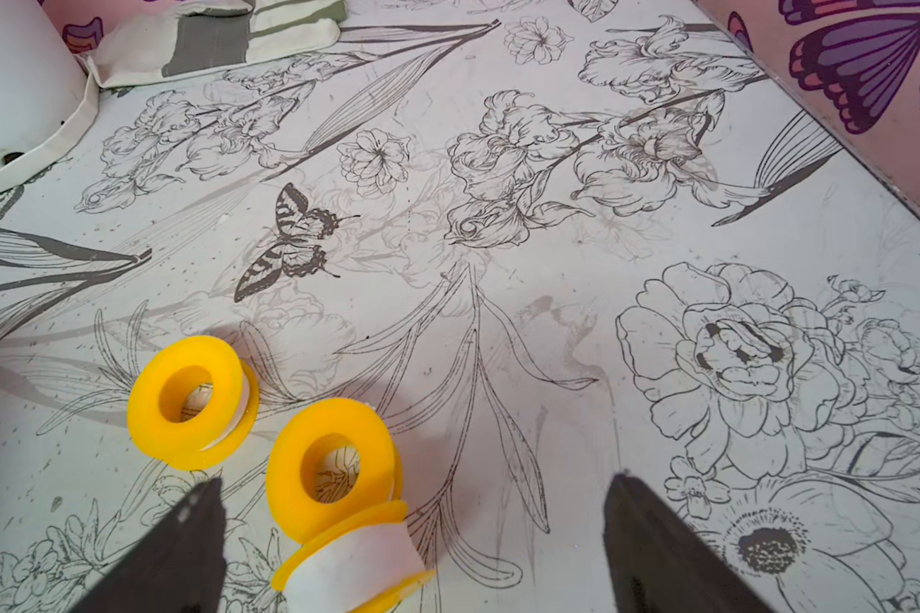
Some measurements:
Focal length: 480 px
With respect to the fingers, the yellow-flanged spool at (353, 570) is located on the left.
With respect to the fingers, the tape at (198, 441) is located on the left.
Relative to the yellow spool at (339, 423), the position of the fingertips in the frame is lower.
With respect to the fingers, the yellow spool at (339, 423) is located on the left.
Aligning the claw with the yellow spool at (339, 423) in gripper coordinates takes 37mm left and 85mm down.
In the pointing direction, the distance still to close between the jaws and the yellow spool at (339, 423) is 101mm.
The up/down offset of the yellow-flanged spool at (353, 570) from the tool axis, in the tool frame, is 82mm down.
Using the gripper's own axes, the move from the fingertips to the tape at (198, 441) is 104mm left, 94mm down and 99mm forward.
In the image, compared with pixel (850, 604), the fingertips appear higher.
